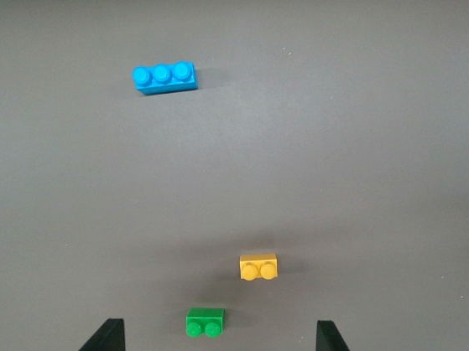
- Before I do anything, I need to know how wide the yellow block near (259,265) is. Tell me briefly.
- About 3.9 cm.
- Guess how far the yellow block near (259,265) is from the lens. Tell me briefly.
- It's about 55.7 cm away.
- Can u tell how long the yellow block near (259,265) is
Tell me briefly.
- I'd put the yellow block near (259,265) at 6.2 cm.
